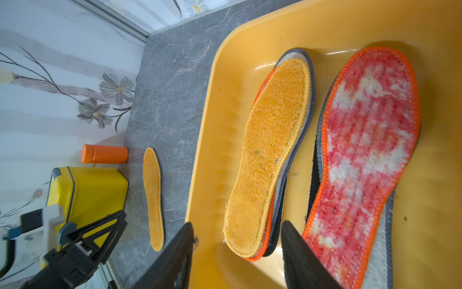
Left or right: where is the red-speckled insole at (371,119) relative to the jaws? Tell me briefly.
Right, no doubt.
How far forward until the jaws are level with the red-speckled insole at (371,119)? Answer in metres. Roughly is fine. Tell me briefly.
Around 0.09 meters to go.
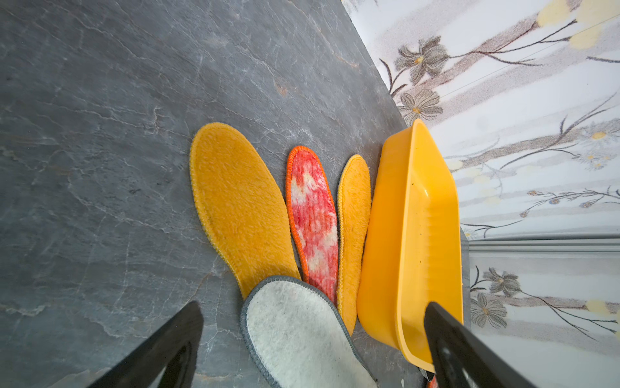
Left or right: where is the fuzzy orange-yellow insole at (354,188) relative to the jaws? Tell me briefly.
Right, no doubt.
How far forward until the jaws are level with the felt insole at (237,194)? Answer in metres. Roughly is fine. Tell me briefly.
Around 0.11 meters to go.
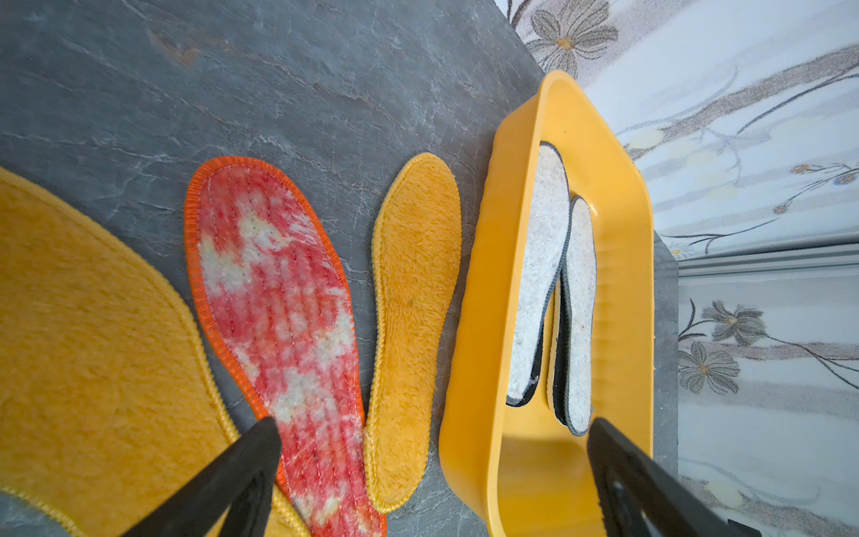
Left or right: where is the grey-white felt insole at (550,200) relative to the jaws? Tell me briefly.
Right, no doubt.
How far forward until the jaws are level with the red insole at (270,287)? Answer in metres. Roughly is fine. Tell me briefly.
Around 0.08 meters to go.
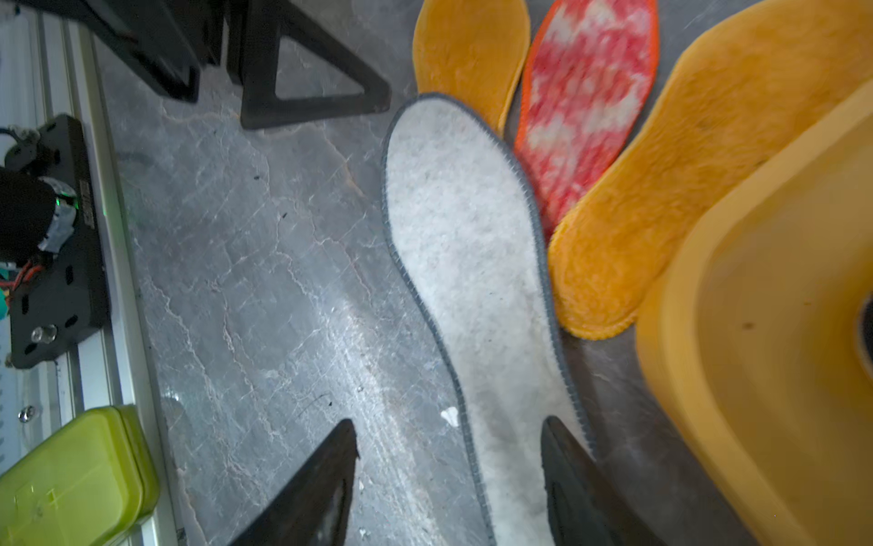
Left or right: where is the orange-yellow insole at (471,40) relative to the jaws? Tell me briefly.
Right, no doubt.
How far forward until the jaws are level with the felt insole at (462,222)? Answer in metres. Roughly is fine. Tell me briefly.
Around 0.10 meters to go.
